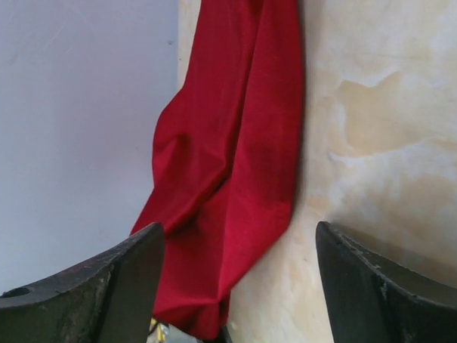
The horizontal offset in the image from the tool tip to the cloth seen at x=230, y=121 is 0.8 cm left.
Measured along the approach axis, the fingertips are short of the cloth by 7.4 cm.
